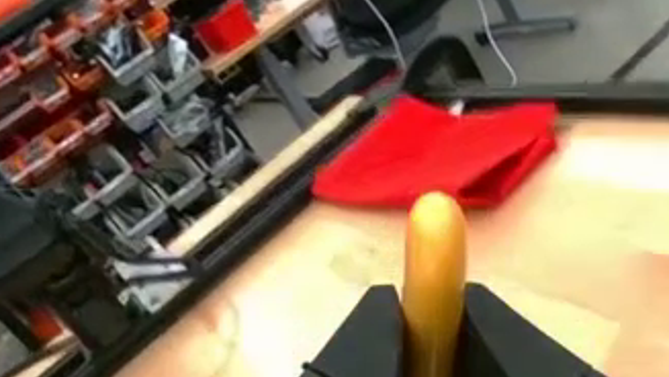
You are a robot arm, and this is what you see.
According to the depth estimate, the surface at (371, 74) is 2.739 meters from the camera.
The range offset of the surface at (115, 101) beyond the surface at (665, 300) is 1.742 meters.
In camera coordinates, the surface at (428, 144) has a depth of 0.563 meters.
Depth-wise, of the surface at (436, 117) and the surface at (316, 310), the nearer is the surface at (316, 310).
